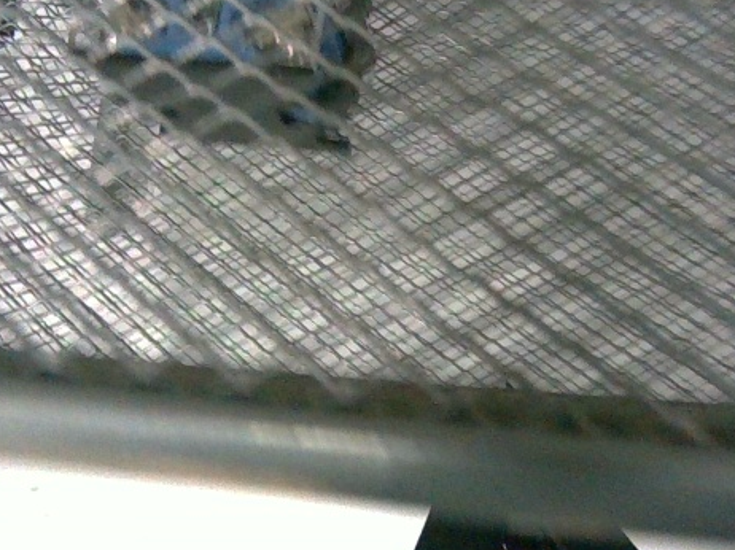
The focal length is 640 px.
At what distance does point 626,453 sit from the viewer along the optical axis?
0.236ft

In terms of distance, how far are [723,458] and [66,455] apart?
0.08 metres

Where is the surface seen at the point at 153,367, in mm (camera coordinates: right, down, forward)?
(-28, 12, 85)

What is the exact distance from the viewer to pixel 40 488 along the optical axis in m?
0.20

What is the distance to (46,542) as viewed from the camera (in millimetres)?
200

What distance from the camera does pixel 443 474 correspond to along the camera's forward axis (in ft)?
0.24

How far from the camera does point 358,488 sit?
0.07m

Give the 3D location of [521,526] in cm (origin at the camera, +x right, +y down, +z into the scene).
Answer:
(1.8, 3.0, 7.3)

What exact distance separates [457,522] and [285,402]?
25 millimetres

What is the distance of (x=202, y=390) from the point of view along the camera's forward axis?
0.268 feet

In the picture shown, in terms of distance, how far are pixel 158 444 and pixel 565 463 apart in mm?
48

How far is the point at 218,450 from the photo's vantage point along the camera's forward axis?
77 mm

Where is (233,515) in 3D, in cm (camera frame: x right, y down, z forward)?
(-4.0, 7.1, 19.1)

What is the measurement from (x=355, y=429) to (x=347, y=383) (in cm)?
1.2

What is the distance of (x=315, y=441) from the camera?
76mm

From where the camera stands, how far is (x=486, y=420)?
78 millimetres
